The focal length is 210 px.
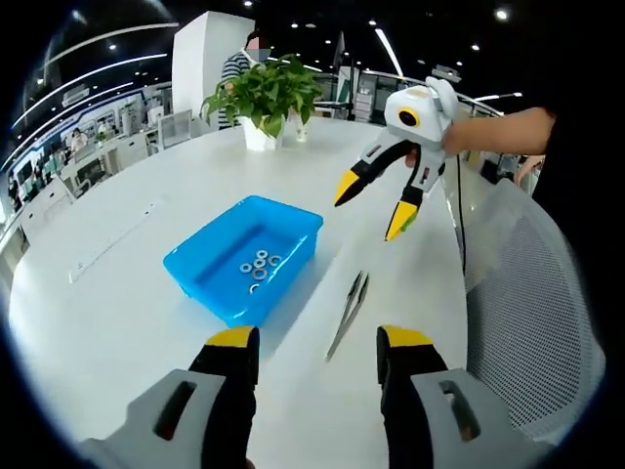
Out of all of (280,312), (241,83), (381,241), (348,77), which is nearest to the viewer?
(280,312)

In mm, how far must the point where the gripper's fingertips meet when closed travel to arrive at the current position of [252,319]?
86

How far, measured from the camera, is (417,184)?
0.21m

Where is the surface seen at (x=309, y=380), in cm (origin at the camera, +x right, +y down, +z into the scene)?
(-0.7, 13.1, 15.2)

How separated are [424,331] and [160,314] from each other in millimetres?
307

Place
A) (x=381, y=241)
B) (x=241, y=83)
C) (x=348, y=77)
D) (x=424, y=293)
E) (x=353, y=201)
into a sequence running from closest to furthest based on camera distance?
(x=424, y=293) → (x=381, y=241) → (x=353, y=201) → (x=241, y=83) → (x=348, y=77)

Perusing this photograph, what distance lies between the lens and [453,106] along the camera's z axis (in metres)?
0.15

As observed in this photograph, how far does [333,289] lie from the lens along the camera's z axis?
0.24 m

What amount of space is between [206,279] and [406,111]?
304mm

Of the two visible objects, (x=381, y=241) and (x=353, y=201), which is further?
(x=353, y=201)

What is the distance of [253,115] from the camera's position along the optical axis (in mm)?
503

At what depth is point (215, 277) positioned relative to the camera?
231mm

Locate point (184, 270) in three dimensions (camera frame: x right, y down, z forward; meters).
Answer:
(-0.156, 0.041, 0.205)

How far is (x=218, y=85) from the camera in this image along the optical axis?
504 millimetres

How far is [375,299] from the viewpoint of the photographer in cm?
22.8

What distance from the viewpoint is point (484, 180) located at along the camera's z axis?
3.68 m

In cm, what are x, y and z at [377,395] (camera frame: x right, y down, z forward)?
(5.6, 14.6, 14.0)

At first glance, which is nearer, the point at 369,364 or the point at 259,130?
the point at 369,364

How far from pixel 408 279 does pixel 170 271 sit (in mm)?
287

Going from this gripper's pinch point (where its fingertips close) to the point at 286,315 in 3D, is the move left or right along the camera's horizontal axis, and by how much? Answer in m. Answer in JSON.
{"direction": "left", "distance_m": 0.035}

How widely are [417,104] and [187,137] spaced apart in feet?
8.64

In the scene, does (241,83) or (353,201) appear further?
(241,83)

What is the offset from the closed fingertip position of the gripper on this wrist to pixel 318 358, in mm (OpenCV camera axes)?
(-1, 58, 55)

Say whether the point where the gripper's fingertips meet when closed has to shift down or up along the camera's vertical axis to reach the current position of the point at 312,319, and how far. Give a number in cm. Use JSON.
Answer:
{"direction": "down", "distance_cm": 3.0}

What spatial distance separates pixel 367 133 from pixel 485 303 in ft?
3.82

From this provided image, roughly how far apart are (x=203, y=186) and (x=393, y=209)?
16.94 inches

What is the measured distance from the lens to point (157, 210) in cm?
34.1
